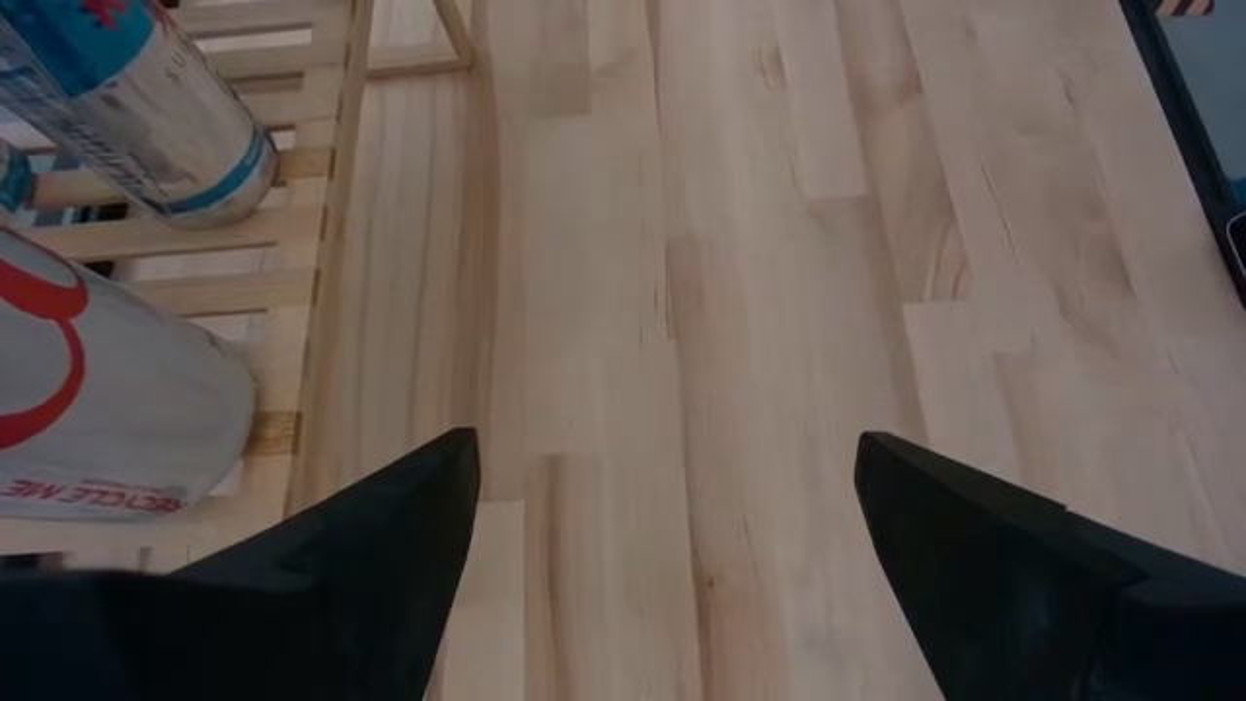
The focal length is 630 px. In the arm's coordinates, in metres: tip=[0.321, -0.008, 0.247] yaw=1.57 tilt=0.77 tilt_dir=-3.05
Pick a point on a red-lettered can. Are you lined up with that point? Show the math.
Red-lettered can: pixel (127, 390)
Where the gripper would land if lowered vertically: (691, 582)
Error right in the image ≈ -0.136 m
Error up in the image ≈ 0.028 m
Image right, in the arm's axes = (cos(yaw), sin(yaw)) = (cos(1.57), sin(1.57)) = (0.001, 1.000)
Image up, in the arm's axes = (-sin(yaw), cos(yaw)) = (-1.000, 0.001)
Move = error right * image right + error up * image up = -0.136 * (0.001, 1.000) + 0.028 * (-1.000, 0.001) = (-0.028, -0.136) m
New position = tip + move = (0.321, -0.008) + (-0.028, -0.136) = (0.293, -0.144) m
Distance to move = sqrt((-0.028)^2 + (-0.136)^2) = 0.139 m
Lined up (within 0.02 m)? 0.139 >= 0.02, so no
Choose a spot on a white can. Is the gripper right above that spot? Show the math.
White can: pixel (109, 80)
Where the gripper would land if lowered vertically: (691, 582)
Error right in the image ≈ -0.157 m
Error up in the image ≈ 0.116 m
Image right, in the arm's axes = (cos(yaw), sin(yaw)) = (cos(1.57), sin(1.57)) = (0.001, 1.000)
Image up, in the arm's axes = (-sin(yaw), cos(yaw)) = (-1.000, 0.001)
Move = error right * image right + error up * image up = -0.157 * (0.001, 1.000) + 0.116 * (-1.000, 0.001) = (-0.116, -0.157) m
New position = tip + move = (0.321, -0.008) + (-0.116, -0.157) = (0.205, -0.165) m
Distance to move = sqrt((-0.116)^2 + (-0.157)^2) = 0.195 m
Lined up (within 0.02 m)? 0.195 >= 0.02, so no
